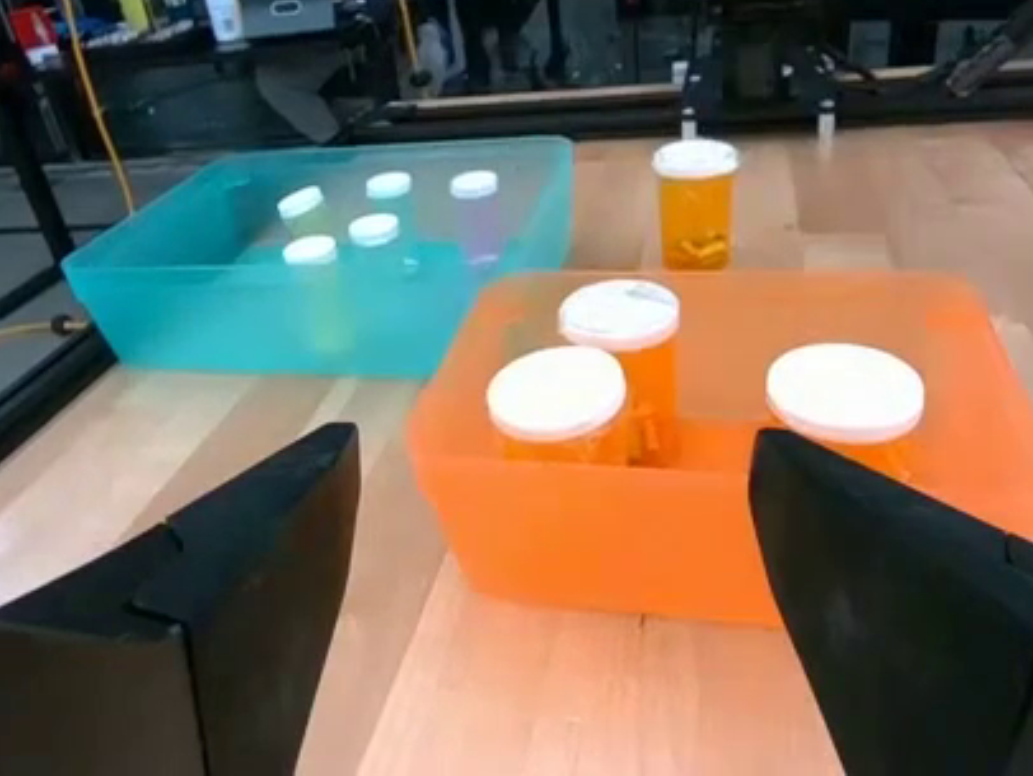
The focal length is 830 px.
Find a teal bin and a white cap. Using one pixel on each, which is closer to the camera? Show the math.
Teal bin: at (187, 288), depth ≈ 42.5 cm
White cap: at (843, 390), depth ≈ 26.2 cm
Comparison: 26.2 < 42.5
Closer to the camera: white cap
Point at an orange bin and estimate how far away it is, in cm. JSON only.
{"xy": [576, 535], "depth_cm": 27.2}
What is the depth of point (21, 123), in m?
2.561
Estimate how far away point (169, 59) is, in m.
2.141
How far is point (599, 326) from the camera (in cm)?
30.5
